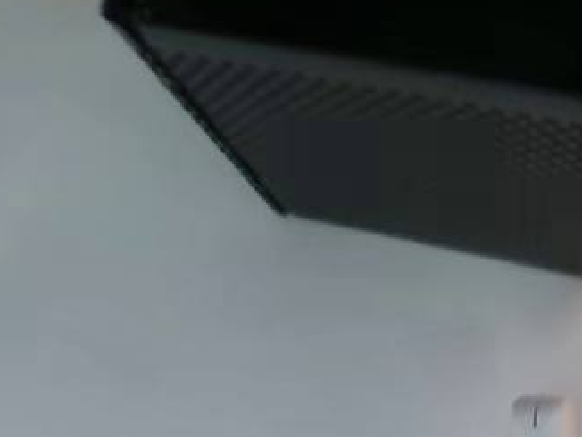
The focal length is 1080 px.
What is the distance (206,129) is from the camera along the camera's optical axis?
0.183m

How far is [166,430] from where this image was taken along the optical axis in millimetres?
237

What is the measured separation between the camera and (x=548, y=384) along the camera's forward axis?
22.4cm

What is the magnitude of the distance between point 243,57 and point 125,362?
4.67 inches

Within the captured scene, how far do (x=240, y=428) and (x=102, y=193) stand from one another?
6.3 centimetres

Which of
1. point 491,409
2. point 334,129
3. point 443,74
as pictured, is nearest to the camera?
point 443,74

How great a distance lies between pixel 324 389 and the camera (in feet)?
0.763

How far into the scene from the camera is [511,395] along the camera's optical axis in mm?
225

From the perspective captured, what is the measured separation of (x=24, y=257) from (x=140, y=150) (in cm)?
3.7

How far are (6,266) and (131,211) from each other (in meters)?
0.032

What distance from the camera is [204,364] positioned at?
0.783ft

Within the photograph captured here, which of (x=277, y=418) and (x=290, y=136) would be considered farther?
(x=277, y=418)

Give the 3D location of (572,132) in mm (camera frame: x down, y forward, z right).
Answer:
(-11, 139, 36)

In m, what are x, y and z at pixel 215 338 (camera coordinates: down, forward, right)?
(0.026, 0.240, -0.017)

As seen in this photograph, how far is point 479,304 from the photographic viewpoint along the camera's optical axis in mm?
230

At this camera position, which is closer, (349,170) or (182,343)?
(349,170)

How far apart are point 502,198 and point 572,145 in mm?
38

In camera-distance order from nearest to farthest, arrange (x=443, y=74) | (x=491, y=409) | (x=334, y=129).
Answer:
(x=443, y=74) → (x=334, y=129) → (x=491, y=409)

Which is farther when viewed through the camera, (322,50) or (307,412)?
(307,412)

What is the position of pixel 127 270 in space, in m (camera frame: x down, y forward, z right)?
(0.012, 0.247, -0.037)

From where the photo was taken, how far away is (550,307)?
227mm

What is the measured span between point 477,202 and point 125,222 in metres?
0.094

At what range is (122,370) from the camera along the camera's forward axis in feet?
0.795
